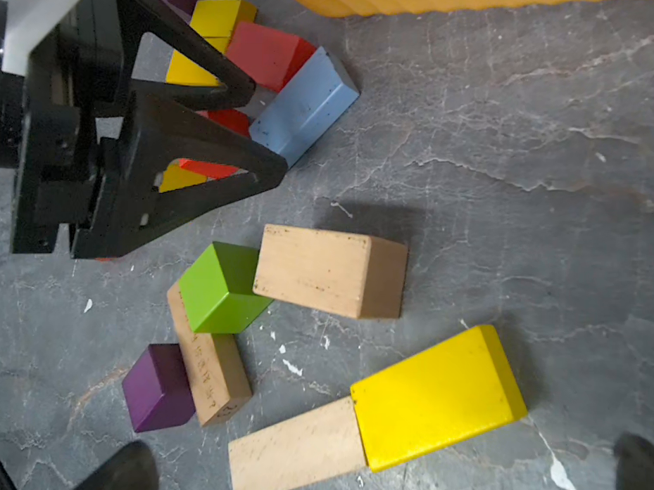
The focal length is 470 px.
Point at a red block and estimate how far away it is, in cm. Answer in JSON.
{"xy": [269, 52], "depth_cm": 26.0}
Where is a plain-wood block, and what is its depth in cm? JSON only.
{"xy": [321, 269], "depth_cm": 18.8}
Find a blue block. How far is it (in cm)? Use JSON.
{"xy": [321, 93], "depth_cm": 23.0}
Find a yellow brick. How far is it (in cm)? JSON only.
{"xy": [448, 395], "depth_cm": 16.4}
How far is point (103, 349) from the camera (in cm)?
31.8
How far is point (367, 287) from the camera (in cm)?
17.7
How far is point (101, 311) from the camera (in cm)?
32.9
